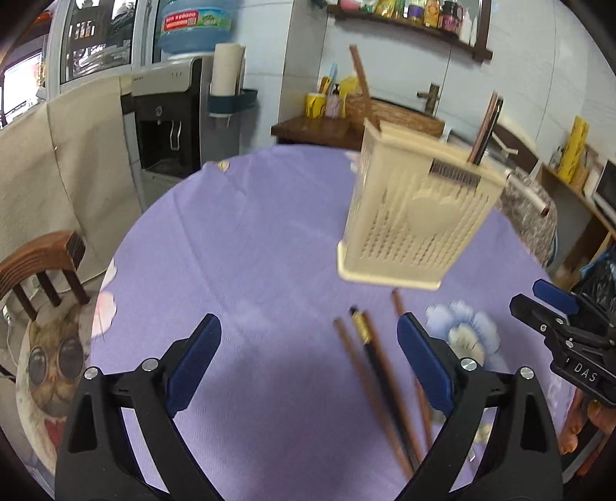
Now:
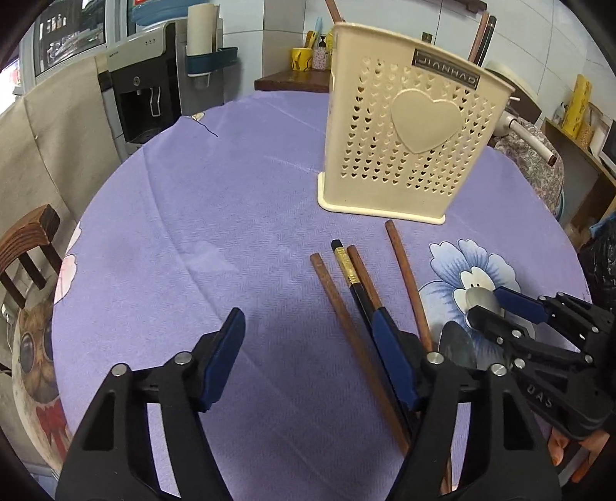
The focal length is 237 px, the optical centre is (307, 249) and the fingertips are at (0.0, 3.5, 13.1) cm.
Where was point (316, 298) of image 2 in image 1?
[337, 353]
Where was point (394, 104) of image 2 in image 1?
[409, 204]
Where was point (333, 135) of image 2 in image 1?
[357, 225]
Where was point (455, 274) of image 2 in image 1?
[445, 331]
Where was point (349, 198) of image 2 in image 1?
[364, 270]
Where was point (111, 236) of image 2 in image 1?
[150, 283]
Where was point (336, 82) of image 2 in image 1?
[366, 184]
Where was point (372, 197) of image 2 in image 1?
[382, 270]
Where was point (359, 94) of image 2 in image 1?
[384, 196]
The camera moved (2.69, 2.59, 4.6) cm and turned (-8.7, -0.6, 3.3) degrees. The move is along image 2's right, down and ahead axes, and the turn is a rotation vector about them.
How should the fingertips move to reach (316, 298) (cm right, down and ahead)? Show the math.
In image 1: (337, 353)
Lens distortion: too large to triangulate
Estimated depth ≈ 15.4 cm
Right of the camera = (x - centre x) · depth / focal length = (316 - 307) · 15.4 / 237 = 0.6 cm
Down from the camera = (y - centre y) · depth / focal length = (298 - 249) · 15.4 / 237 = 3.2 cm
From the fingertips = (right, down, depth) - fingertips = (0.6, 3.2, 15.4) - (0.0, 3.5, 13.1) = (0.6, -0.3, 2.3) cm
Would the fingertips close on that exact spot? no
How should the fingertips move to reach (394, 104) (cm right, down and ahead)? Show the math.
In image 1: (409, 204)
Lens distortion: too large to triangulate
Estimated depth ≈ 12.9 cm
Right of the camera ≈ 5.8 cm
Down from the camera ≈ -9.6 cm
From the fingertips = (right, down, depth) - fingertips = (5.8, -9.6, 12.9) - (0.0, 3.5, 13.1) = (5.8, -13.1, -0.2) cm
Would the fingertips close on that exact spot? no
